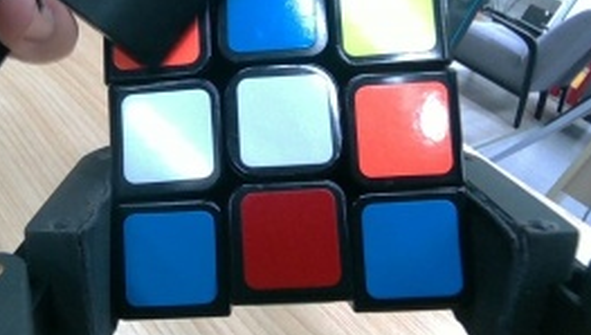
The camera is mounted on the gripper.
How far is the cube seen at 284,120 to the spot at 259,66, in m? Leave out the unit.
0.010
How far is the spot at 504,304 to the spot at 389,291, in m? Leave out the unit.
0.016
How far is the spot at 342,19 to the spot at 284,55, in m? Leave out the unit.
0.011
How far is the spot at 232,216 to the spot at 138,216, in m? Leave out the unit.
0.015
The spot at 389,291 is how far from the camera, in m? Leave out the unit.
0.081
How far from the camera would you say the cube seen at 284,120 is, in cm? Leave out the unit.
7.9
